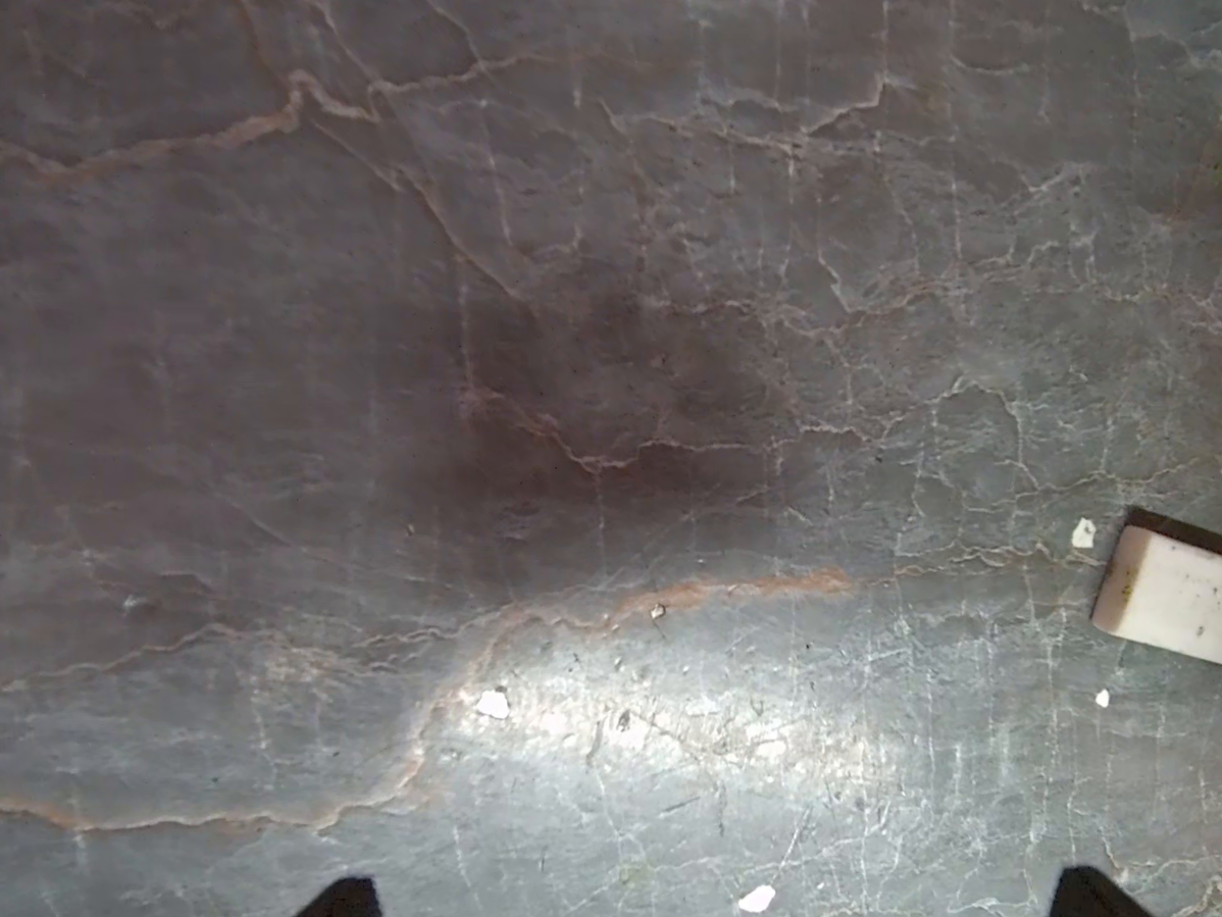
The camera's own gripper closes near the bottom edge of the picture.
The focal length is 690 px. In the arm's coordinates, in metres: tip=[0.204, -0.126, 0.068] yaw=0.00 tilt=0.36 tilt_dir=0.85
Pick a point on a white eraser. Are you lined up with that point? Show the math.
White eraser: pixel (1183, 601)
Going straight down, the gripper lands at: (651, 707)
Error right in the image ≈ 0.129 m
Error up in the image ≈ 0.015 m
Image right, in the arm's axes = (cos(yaw), sin(yaw)) = (cos(0.00), sin(0.00)) = (1.000, 0.000)
Image up, in the arm's axes = (-sin(yaw), cos(yaw)) = (0.000, 1.000)
Move = error right × image right + error up × image up = 0.129 × (1.000, 0.000) + 0.015 × (0.000, 1.000) = (0.129, 0.015) m
Goal = tip + move = (0.204, -0.126) + (0.129, 0.015) = (0.333, -0.111) m
Distance to move = √(0.129² + 0.015²) = 0.130 m
Lined up (within 0.02 m)? 0.130 ≥ 0.02, so no
